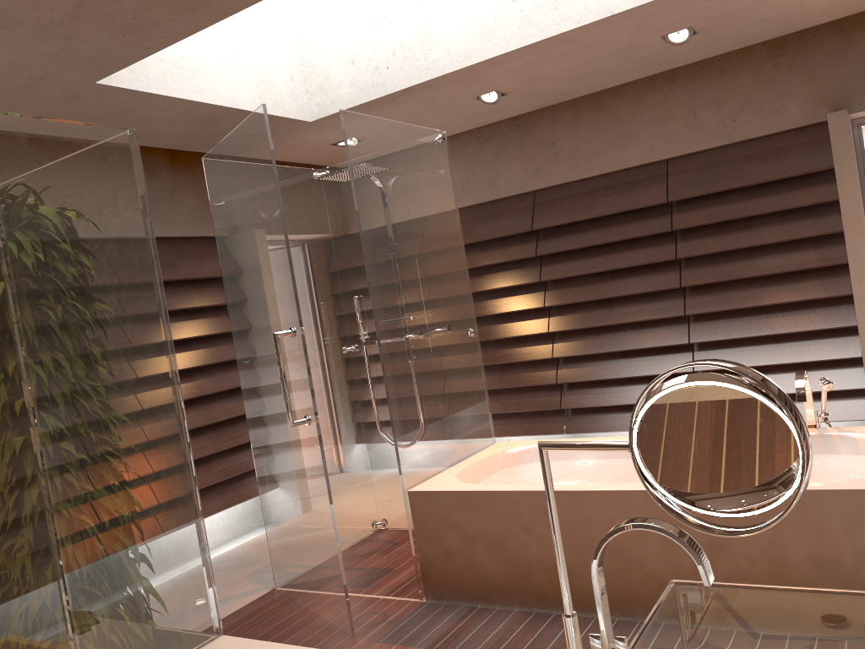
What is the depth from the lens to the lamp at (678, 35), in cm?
399.7
